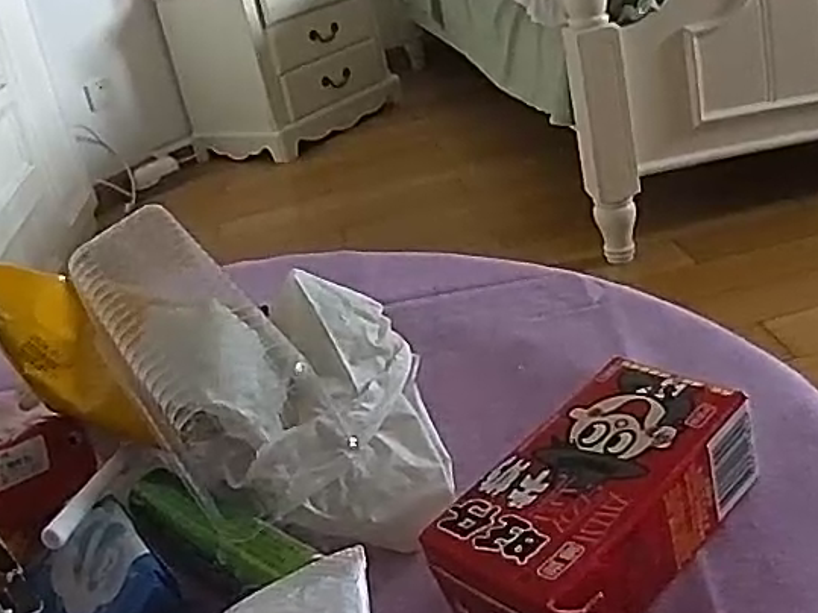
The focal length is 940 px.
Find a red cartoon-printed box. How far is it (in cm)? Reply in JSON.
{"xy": [592, 513], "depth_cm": 21.3}
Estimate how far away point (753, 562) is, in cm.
22.8
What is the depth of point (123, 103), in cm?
270.1
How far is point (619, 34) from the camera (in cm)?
142.7
